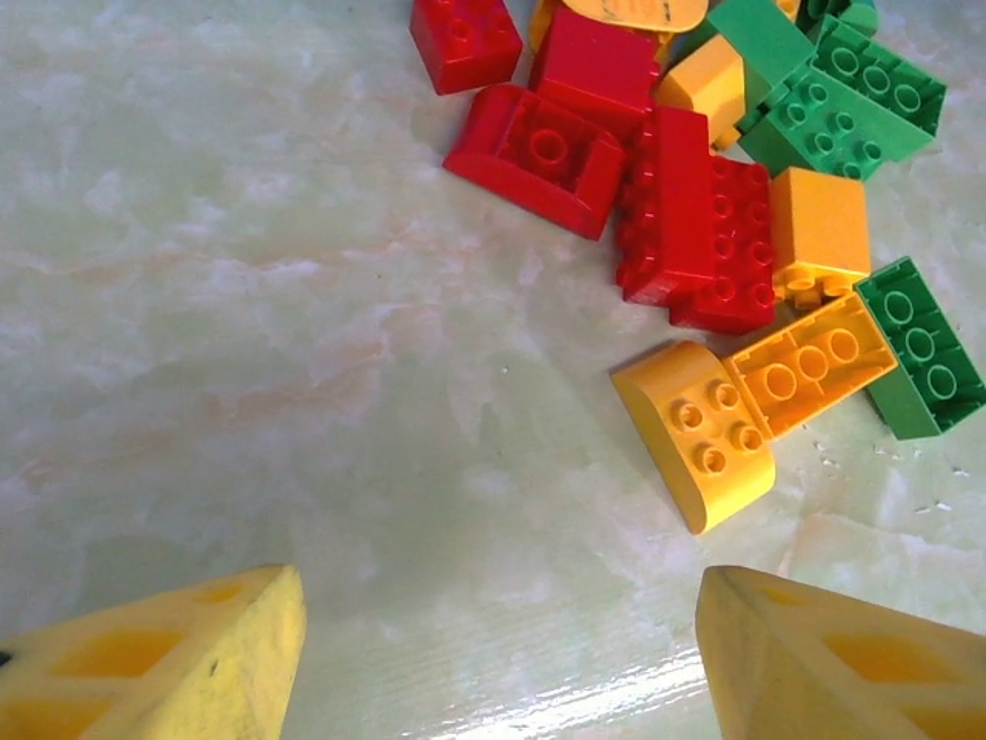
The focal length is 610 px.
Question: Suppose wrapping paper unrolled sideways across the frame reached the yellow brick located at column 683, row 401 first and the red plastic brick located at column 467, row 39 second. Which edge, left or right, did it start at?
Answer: right

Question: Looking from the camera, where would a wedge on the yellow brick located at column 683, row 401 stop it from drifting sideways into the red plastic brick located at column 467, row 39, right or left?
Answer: left

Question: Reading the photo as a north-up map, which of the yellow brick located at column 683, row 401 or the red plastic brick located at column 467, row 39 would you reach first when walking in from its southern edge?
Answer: the yellow brick

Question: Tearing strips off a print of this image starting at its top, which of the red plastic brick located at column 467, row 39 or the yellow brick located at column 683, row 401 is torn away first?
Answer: the red plastic brick

